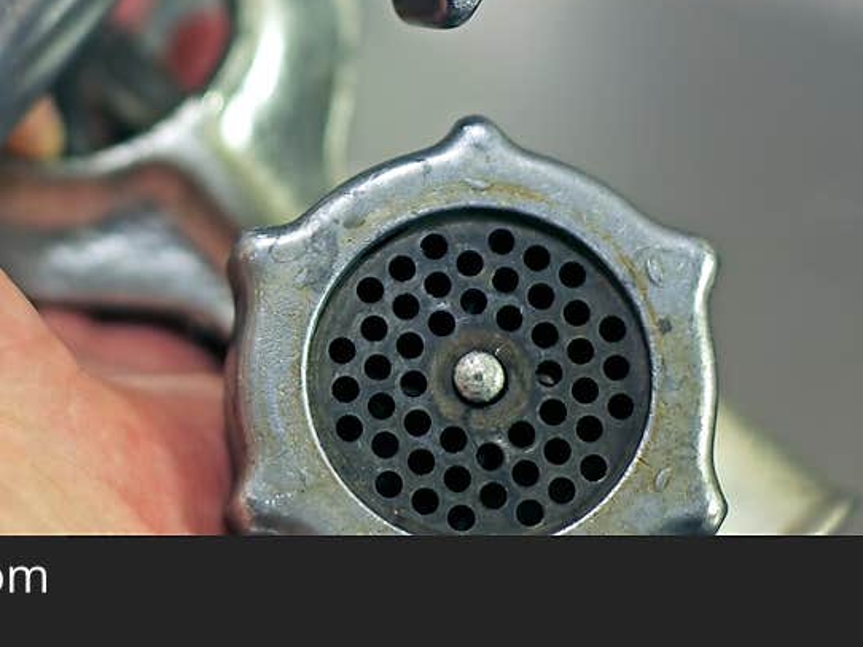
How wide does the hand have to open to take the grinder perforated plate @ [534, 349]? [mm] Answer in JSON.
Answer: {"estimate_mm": 44}
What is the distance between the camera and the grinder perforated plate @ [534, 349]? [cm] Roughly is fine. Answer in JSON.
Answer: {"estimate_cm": 31}
